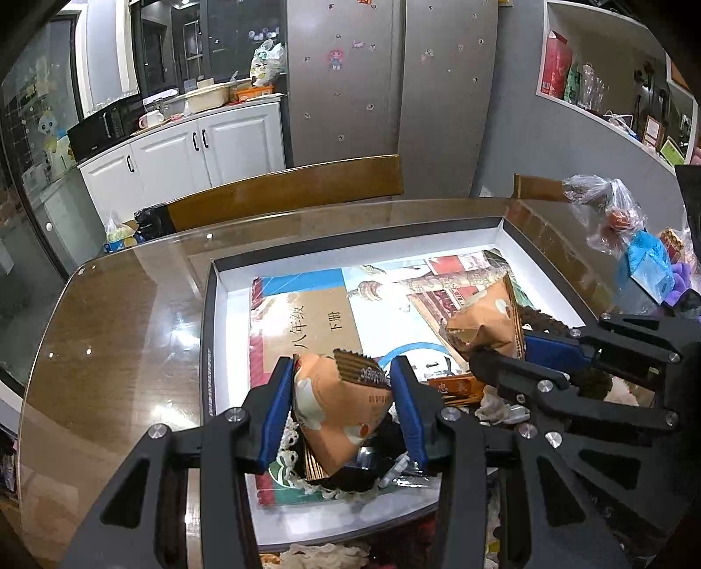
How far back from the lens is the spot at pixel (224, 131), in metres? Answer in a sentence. Measured from the camera, the spot at pixel (224, 131) is 1.116 m away.
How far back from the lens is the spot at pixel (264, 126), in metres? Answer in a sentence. Measured from the camera, the spot at pixel (264, 126) is 1.161 m away.
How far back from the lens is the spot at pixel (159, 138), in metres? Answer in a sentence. Measured from the camera, the spot at pixel (159, 138) is 1.010 m away.
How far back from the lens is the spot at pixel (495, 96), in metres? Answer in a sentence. Measured from the camera, the spot at pixel (495, 96) is 0.857 m away.
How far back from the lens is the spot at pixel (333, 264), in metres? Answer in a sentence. Measured from the camera, the spot at pixel (333, 264) is 0.240 m away.
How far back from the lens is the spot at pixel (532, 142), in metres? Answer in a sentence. Measured from the camera, the spot at pixel (532, 142) is 0.786 m away.
